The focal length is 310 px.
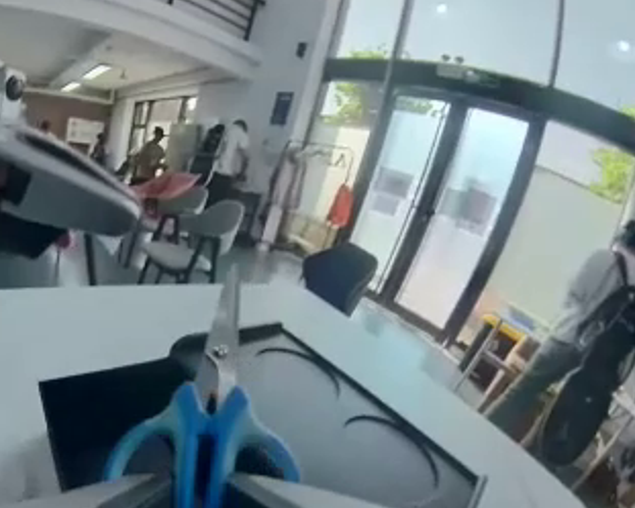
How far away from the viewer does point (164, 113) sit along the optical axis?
192.21 inches

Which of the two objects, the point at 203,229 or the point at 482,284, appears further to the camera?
the point at 482,284

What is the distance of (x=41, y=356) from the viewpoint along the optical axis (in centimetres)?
22.2

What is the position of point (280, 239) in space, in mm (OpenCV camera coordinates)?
(-501, -206, 4397)

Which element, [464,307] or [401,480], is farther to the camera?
[464,307]

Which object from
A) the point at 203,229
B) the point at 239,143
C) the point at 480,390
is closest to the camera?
the point at 203,229

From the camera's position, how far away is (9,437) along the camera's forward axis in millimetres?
129

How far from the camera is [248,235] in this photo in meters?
4.28

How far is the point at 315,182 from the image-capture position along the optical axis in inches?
164.44

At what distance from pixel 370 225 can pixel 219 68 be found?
2.84 meters

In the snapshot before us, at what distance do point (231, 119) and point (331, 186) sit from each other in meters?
1.88

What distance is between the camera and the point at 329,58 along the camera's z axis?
4053mm

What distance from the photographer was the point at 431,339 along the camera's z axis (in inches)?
136.48

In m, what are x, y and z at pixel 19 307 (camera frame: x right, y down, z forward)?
(-0.376, 0.051, 0.270)

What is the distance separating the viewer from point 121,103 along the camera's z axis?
15.517 feet

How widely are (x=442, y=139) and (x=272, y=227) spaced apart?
227.1cm

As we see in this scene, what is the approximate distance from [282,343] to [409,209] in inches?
139.40

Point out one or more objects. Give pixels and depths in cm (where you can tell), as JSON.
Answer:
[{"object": "scissors", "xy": [209, 421]}, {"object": "container", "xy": [388, 443], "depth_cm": 23.5}]
